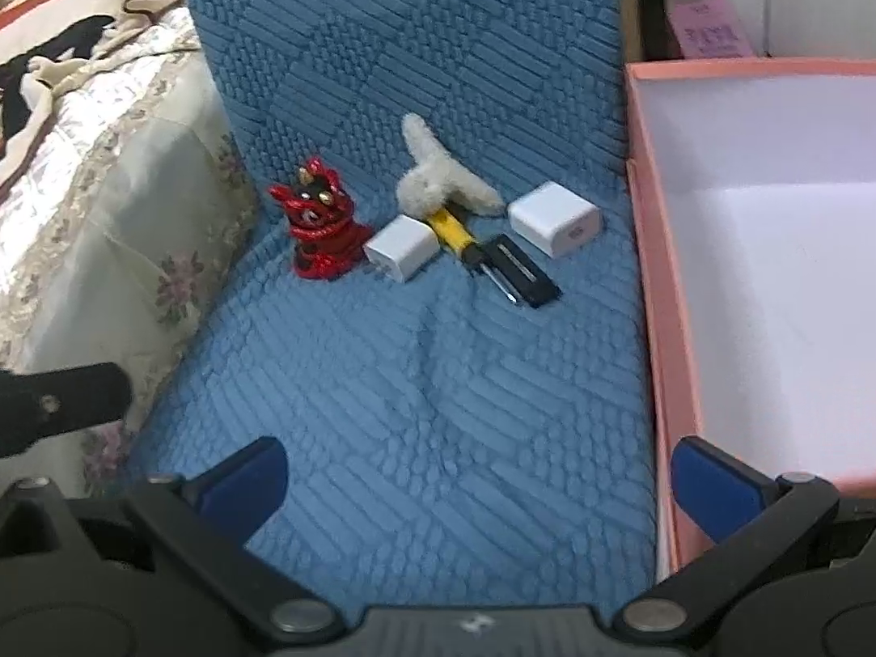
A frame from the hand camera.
The arm nudges the red figurine directly toward the white charger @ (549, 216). In which image direction does the red figurine move, left or right?
a: left b: right
b
To widen the gap between the white charger and the red figurine by moving only the red figurine, should it be shoved right or left in the image?
a: left b: right
a
